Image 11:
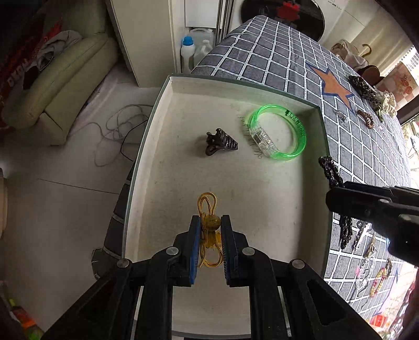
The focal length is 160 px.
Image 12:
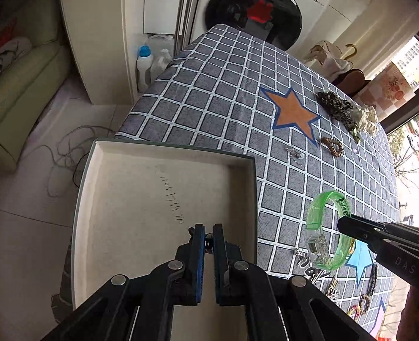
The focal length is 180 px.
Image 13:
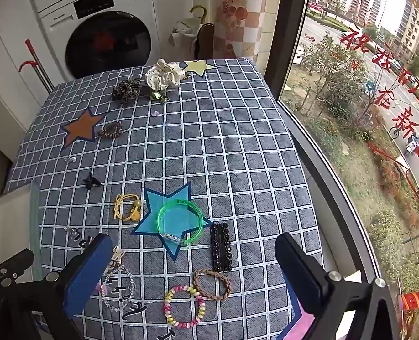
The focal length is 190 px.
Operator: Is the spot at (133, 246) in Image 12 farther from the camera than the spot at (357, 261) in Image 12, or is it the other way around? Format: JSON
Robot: {"answer": "spot at (357, 261) in Image 12"}
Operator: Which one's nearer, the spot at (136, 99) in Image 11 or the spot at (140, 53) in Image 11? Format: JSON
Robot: {"answer": "spot at (140, 53) in Image 11"}
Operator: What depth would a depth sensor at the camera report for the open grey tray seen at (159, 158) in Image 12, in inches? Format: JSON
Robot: {"answer_in": 9.6}
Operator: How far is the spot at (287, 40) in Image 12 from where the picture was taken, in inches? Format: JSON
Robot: {"answer_in": 30.5}
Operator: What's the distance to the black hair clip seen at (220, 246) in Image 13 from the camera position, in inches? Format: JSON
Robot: {"answer_in": 11.6}
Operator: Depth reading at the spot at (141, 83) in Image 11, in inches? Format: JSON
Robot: {"answer_in": 32.8}
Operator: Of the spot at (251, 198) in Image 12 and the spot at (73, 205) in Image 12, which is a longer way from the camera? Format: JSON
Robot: {"answer": "spot at (73, 205) in Image 12"}
